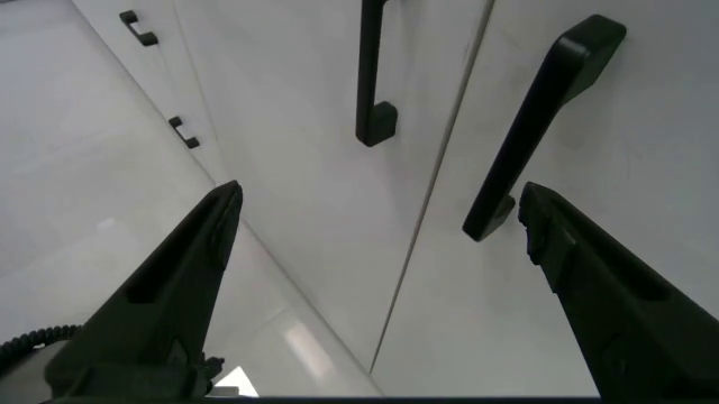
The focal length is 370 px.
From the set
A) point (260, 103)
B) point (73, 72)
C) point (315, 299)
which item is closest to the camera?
point (260, 103)

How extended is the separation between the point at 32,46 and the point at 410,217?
159.8cm

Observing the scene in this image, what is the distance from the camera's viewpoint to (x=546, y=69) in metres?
0.10

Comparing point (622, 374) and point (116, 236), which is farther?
point (116, 236)

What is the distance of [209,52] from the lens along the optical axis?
1.282 ft

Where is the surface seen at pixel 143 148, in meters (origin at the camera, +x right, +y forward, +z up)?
(-0.565, 0.975, 0.148)

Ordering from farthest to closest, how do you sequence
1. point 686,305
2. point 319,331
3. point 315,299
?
point 319,331 → point 315,299 → point 686,305

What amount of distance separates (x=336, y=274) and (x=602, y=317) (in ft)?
1.13

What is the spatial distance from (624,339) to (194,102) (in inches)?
24.03

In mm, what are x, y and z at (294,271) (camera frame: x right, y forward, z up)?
(-96, 583, -107)

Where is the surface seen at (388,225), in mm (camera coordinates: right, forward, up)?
(23, 257, -15)

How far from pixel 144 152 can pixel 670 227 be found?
3.578ft

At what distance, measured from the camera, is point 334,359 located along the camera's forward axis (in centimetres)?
67.3

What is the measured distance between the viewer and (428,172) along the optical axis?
7.66 inches

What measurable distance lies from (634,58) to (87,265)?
3.180 ft

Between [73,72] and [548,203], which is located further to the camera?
[73,72]

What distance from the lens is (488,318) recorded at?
0.714 ft

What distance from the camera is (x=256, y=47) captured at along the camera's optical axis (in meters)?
0.29

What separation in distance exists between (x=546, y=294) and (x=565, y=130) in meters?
0.08

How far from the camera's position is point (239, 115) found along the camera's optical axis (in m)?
0.41

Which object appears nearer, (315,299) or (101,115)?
(315,299)

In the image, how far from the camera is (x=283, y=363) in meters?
0.67

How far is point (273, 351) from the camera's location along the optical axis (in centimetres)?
68.7
